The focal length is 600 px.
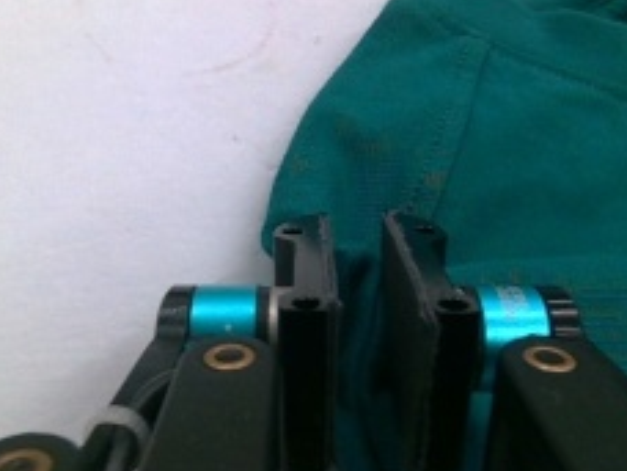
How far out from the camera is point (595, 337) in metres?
0.10

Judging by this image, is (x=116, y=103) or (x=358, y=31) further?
(x=358, y=31)

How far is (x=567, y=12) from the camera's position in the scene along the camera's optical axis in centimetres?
15.3

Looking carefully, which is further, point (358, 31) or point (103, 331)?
point (358, 31)

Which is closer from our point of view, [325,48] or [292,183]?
[292,183]

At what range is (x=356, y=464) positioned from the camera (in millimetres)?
86

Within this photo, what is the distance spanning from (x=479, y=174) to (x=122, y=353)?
0.244ft

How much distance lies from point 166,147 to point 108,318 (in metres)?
0.04

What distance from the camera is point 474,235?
11.0 centimetres

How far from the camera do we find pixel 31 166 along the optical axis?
0.12 metres

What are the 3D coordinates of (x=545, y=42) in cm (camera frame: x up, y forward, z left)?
(4.7, 14.7, -5.6)

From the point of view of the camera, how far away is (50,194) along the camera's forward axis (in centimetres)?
12.1

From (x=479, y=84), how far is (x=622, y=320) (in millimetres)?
58

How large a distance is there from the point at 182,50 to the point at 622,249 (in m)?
0.11

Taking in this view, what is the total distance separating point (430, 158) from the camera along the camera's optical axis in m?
0.12

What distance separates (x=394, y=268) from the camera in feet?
0.30

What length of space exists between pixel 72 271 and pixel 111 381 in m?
0.02

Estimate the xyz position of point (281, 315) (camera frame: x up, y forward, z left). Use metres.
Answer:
(-0.010, 0.077, 0.004)

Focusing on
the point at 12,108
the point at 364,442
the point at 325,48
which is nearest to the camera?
the point at 364,442

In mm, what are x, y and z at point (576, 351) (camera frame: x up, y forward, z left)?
(-14, 74, -33)

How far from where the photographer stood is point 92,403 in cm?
9.9

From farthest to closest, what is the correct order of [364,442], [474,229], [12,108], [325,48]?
[325,48] > [12,108] > [474,229] > [364,442]

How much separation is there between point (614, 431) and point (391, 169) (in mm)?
65
